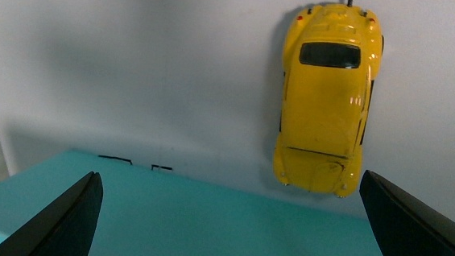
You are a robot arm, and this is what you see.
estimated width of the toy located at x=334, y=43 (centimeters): 3.9
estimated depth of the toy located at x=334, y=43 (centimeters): 14.3
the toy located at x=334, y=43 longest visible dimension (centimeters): 9.6
